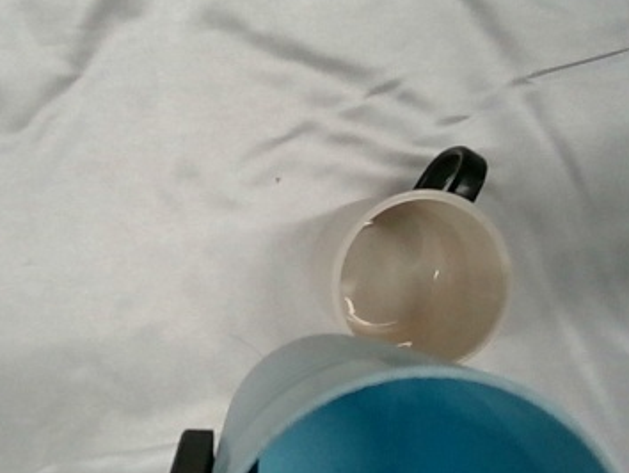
Question: Which is farther from the spot the photo was taken from, the spot at pixel (416, 27) or the spot at pixel (407, 438)?
Answer: Of the spot at pixel (416, 27) and the spot at pixel (407, 438), the one with the larger depth is the spot at pixel (416, 27).

Question: need distance the spot at pixel (416, 27) to the spot at pixel (50, 408)
Answer: The distance of the spot at pixel (416, 27) from the spot at pixel (50, 408) is about 12.7in.

Question: Compute the norm of the vector from the spot at pixel (388, 235) to the spot at pixel (459, 20).
Answer: The real-world distance between the spot at pixel (388, 235) and the spot at pixel (459, 20) is approximately 5.6in.

